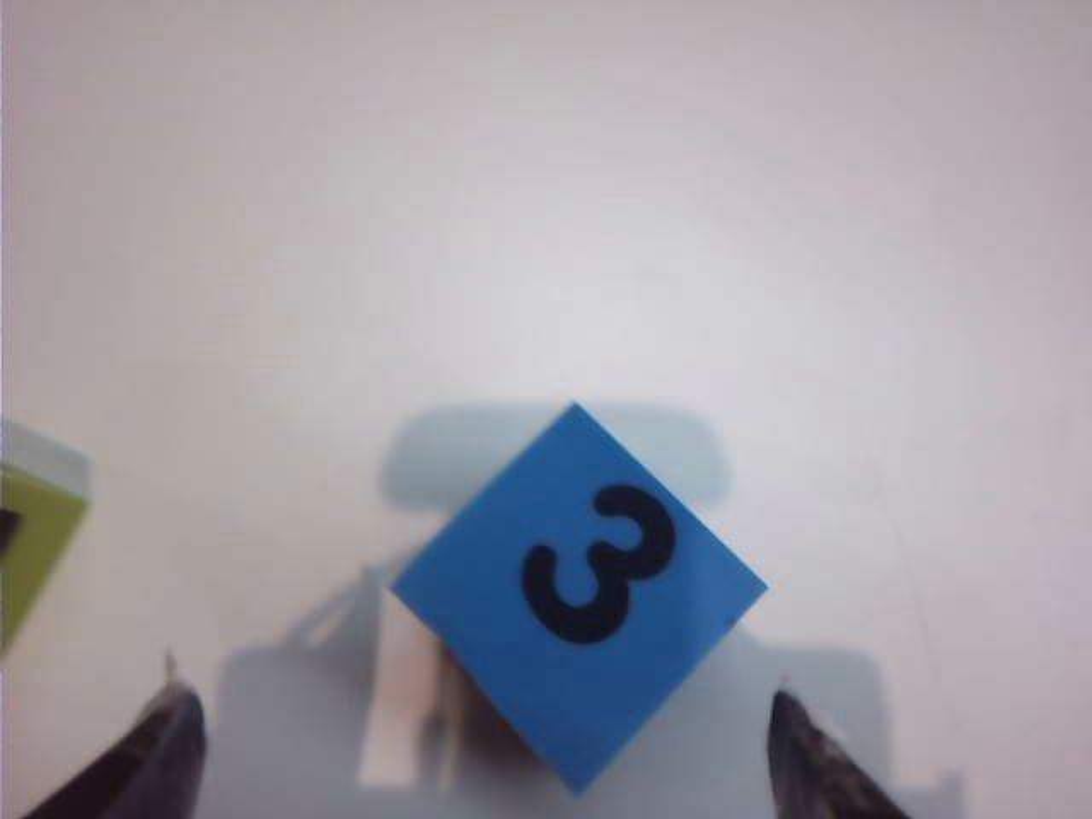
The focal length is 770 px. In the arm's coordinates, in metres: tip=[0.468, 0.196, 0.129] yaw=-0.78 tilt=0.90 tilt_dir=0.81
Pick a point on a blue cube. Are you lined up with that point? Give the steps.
Blue cube: at (582, 592)
Where the gripper would land if lowered vertically: (511, 704)
Gap right in the picture ≈ 0.012 m
Gap up in the picture ≈ 0.019 m
Picture right, in the arm's axes = (cos(yaw), sin(yaw)) = (cos(-0.78), sin(-0.78)) = (0.711, -0.703)
Picture up, in the arm's axes = (-sin(yaw), cos(yaw)) = (0.703, 0.711)
Move = gap right * picture right + gap up * picture up = 0.012 * (0.711, -0.703) + 0.019 * (0.703, 0.711) = (0.022, 0.005) m
Target = tip + move = (0.468, 0.196) + (0.022, 0.005) = (0.490, 0.201) m
Length of the move = sqrt(0.022^2 + 0.005^2) = 0.023 m
Lined up (within 0.02 m)? 0.023 >= 0.02, so no
